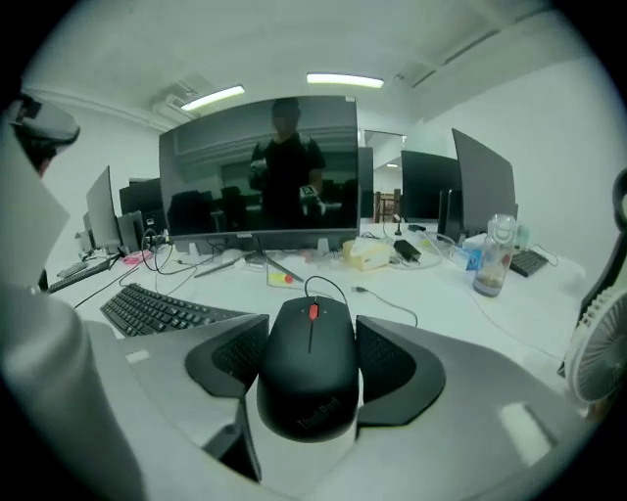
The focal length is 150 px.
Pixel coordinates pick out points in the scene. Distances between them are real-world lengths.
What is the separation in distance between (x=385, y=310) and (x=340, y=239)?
0.33m

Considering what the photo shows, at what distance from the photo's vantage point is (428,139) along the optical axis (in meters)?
1.83

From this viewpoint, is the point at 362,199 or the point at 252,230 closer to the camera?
the point at 252,230

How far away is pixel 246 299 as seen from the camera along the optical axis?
0.952 ft

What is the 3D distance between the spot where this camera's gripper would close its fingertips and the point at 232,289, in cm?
29.5

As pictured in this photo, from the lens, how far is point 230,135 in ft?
0.97

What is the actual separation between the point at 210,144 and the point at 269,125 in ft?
0.56

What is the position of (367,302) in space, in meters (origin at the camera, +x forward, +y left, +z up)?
(0.280, -0.108, -0.116)

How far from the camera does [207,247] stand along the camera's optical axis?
0.52 m

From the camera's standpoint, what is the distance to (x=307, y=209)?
367 mm

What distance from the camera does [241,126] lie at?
29.0 centimetres

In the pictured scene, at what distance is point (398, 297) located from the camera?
0.933 ft

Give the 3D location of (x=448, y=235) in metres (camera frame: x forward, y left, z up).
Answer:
(0.534, -0.604, 0.048)

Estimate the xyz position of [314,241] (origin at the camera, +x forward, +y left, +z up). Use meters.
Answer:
(0.543, -0.001, 0.017)

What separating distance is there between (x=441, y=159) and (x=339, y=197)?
78.6cm

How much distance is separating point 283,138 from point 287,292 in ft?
1.19

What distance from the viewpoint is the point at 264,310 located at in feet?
0.87

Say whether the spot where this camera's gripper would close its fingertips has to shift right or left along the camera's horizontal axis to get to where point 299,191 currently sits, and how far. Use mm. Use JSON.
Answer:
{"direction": "left", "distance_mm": 31}

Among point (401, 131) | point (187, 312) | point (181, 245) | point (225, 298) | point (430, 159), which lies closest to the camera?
point (187, 312)

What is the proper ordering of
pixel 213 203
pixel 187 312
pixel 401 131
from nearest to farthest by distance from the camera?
pixel 187 312, pixel 213 203, pixel 401 131

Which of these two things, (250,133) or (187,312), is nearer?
(187,312)

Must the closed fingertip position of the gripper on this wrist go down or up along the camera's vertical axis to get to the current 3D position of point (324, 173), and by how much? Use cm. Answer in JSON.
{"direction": "up", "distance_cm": 22.9}

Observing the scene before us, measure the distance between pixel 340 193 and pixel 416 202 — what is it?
59.3cm

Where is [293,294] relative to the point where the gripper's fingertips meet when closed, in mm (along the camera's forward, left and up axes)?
(207, 40, -53)

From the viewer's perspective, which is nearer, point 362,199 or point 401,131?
point 362,199

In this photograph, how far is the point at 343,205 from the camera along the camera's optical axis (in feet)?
1.20

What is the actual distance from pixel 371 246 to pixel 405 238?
0.33 m
